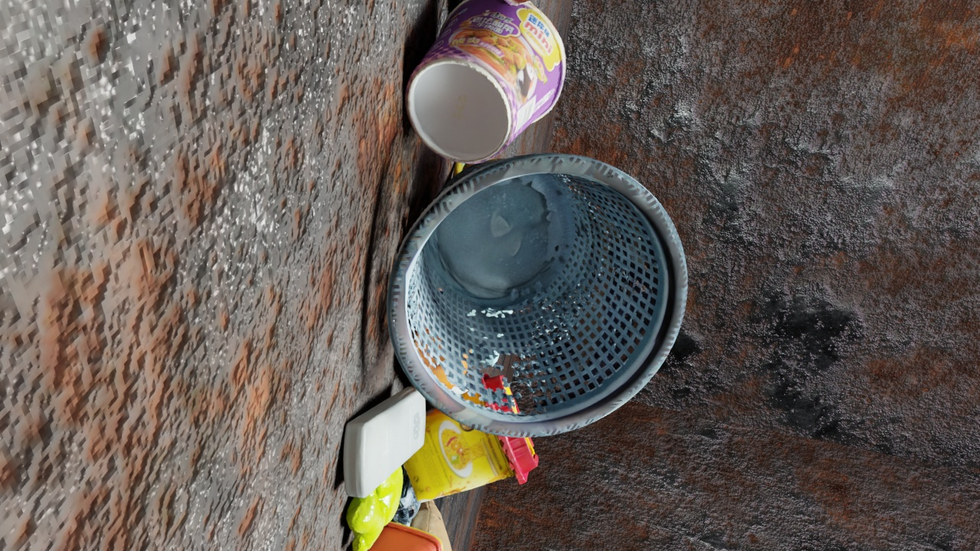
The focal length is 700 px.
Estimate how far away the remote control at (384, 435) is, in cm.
59.1
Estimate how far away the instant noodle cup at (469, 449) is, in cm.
73.0
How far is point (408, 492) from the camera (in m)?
0.770
